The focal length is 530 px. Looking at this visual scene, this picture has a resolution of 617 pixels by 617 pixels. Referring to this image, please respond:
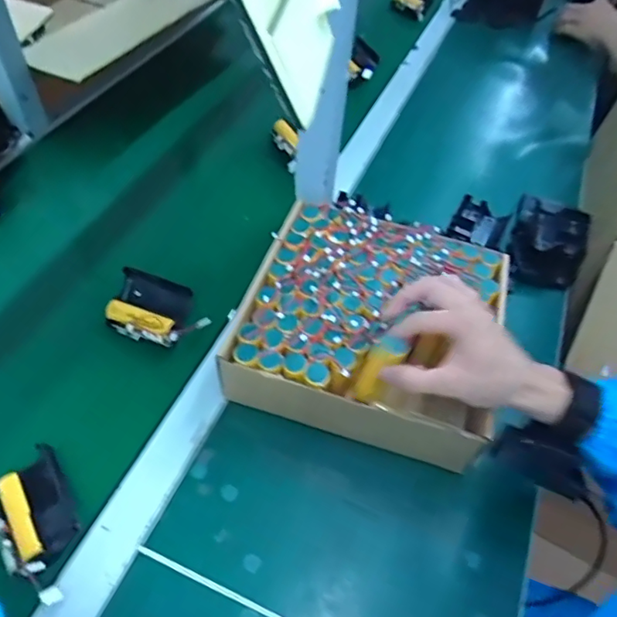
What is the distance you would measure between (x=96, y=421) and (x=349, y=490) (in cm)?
67.6

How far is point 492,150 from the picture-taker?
0.88 meters

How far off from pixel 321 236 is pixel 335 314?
0.343ft

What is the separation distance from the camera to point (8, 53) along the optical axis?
68.6 centimetres

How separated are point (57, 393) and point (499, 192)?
889 mm

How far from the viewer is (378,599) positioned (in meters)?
0.42

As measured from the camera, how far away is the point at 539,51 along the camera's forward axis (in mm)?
1042

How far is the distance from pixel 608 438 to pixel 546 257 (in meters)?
0.31

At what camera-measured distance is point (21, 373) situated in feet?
3.05

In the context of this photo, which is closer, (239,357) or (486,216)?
(239,357)

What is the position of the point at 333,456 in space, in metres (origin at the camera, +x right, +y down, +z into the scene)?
(0.023, 0.137, 0.489)

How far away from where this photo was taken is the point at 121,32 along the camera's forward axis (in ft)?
2.10

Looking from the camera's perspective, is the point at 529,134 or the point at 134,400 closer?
the point at 529,134

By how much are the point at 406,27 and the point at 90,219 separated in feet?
2.51

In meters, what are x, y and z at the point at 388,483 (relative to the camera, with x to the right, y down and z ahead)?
(0.073, 0.159, 0.480)

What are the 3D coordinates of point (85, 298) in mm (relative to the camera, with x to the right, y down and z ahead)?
(-396, -19, 940)

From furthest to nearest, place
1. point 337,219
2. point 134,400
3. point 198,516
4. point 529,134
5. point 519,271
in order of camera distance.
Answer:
point 134,400 > point 529,134 > point 519,271 > point 337,219 > point 198,516

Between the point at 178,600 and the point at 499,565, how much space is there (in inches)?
10.29

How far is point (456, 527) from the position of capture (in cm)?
46.1

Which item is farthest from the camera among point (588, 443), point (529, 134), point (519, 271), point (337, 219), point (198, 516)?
point (529, 134)

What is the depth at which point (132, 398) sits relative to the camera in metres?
1.01

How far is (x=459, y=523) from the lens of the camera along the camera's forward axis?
462 mm
